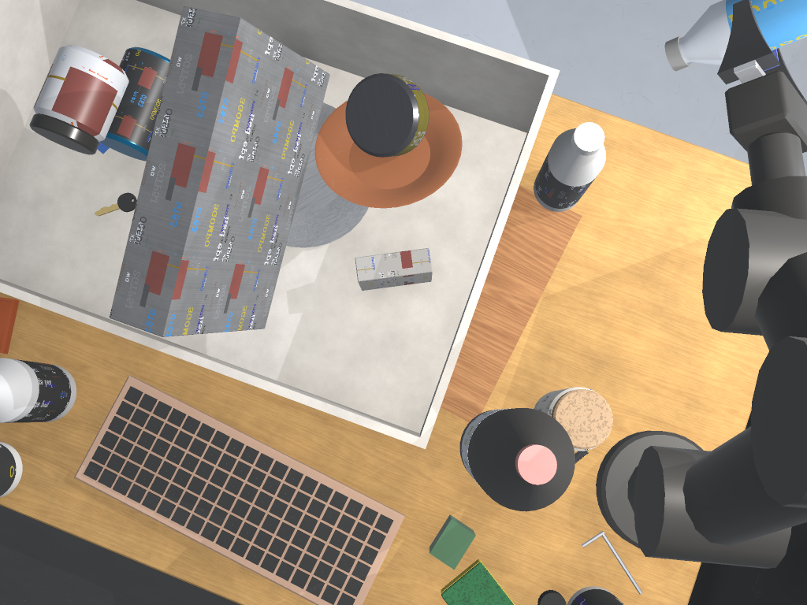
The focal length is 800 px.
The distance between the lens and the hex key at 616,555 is 903 mm.
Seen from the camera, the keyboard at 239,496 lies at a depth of 907 mm.
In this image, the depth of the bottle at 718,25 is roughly 725 mm.
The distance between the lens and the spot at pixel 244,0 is 894 mm.
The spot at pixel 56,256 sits 964 mm from the camera.
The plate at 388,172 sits 861 mm from the camera.
